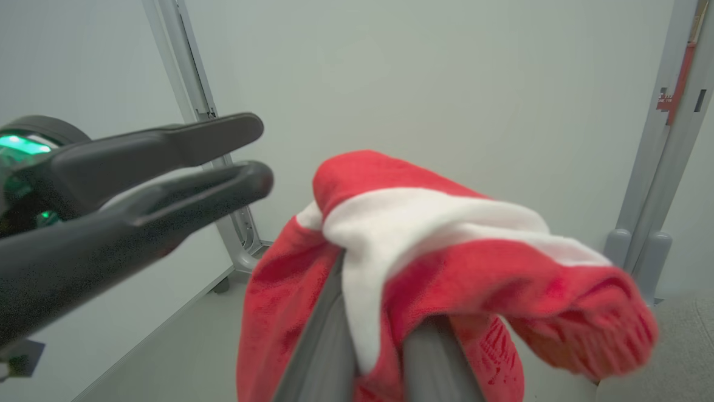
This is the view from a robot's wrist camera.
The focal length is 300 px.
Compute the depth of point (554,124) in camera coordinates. 0.524 m
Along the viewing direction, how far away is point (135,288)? 0.638 m
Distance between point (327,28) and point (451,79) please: 0.275 m
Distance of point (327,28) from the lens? 0.610 m
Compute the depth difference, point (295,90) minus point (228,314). -0.116 m
